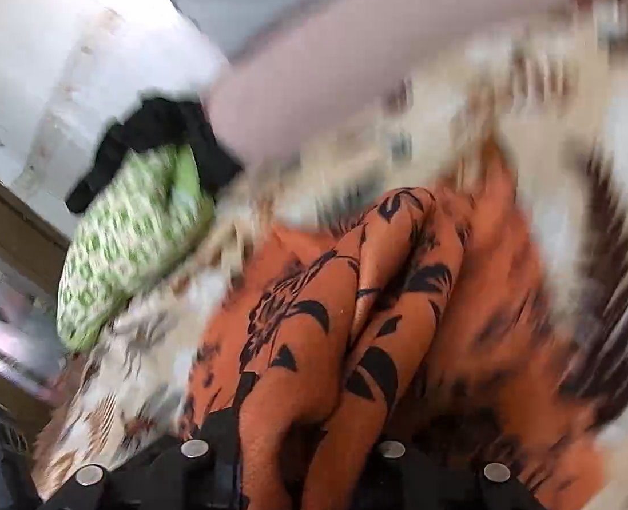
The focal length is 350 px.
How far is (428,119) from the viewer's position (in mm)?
389

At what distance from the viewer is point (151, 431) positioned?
34.8 centimetres

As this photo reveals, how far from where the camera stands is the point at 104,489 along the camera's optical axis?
0.056 metres

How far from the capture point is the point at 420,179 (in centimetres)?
33.4

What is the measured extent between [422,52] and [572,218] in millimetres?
327

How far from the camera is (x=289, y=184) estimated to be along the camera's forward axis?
1.668ft

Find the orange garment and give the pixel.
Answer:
(340, 343)

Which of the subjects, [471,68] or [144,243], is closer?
[471,68]

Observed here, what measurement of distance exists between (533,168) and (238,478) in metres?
0.301

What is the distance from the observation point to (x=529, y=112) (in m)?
0.281

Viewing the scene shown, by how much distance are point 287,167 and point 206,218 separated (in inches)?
6.64

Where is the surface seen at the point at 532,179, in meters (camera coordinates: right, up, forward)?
(0.180, 0.066, 0.246)

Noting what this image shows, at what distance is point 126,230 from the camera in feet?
1.802

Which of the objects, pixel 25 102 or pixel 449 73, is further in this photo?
pixel 25 102

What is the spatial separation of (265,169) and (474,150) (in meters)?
0.356

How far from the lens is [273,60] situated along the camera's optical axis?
0.516 metres

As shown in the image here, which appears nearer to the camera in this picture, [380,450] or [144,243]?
[380,450]

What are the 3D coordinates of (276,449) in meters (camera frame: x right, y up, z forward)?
(-0.008, -0.044, 0.072)
